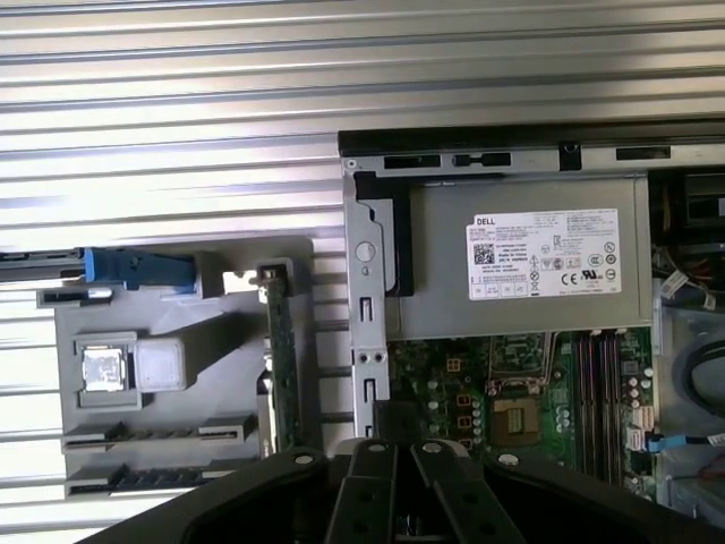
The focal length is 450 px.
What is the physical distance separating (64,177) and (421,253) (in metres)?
0.33

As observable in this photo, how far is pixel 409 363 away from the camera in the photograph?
36.5 cm

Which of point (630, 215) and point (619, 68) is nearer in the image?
point (630, 215)

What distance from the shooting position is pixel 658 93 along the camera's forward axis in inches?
14.74

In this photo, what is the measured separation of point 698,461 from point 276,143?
17.89 inches

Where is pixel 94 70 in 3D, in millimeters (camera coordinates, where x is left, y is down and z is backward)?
(228, -175, -376)

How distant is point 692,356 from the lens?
379 mm

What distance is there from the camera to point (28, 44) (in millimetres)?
375

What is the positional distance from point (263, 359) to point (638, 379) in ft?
1.02

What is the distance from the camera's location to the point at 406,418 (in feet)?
0.48

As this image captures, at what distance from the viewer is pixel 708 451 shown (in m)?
0.38

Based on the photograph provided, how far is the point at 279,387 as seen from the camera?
1.006ft

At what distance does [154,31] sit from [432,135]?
30.1cm

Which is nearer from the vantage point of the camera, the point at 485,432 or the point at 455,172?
the point at 455,172

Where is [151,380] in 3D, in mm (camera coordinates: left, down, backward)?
(112, 55, -236)

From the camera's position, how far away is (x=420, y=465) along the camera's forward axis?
10.6 cm

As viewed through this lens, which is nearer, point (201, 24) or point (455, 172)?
point (455, 172)
